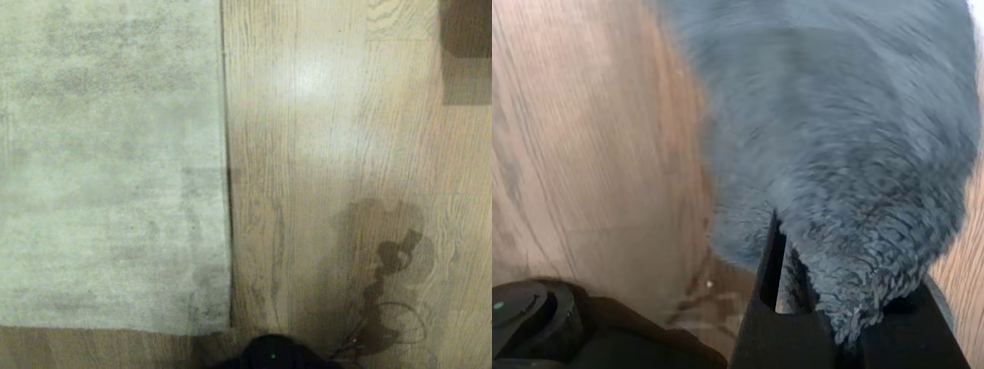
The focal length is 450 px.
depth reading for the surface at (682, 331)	0.573 m
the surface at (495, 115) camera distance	0.482 m
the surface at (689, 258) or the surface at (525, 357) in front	the surface at (525, 357)
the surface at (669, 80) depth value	0.447 m
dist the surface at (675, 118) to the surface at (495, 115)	0.184 m
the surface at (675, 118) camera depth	0.462 m
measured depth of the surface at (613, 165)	0.491 m
